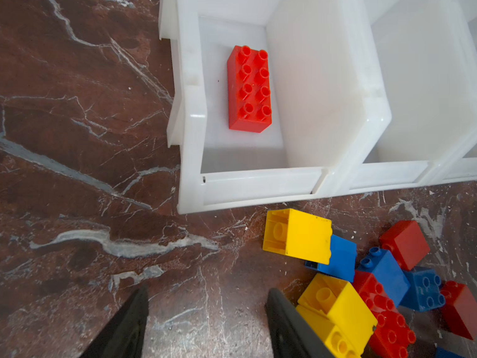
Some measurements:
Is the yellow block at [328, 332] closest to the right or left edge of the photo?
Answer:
Right
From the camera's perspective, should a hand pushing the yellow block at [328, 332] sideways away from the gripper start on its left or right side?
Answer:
Left
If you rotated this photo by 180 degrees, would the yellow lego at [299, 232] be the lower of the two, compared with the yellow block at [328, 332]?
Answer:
Yes
